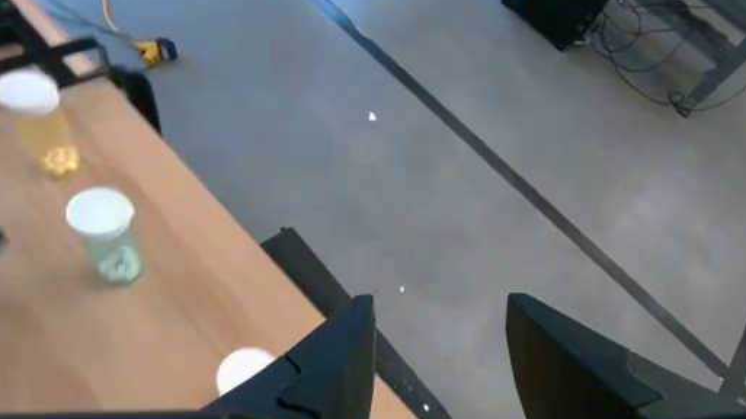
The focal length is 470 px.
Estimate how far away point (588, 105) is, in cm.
228.2
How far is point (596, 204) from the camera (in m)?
1.934
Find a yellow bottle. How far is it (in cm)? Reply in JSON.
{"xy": [26, 93], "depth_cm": 24.2}
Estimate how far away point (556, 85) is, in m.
2.291
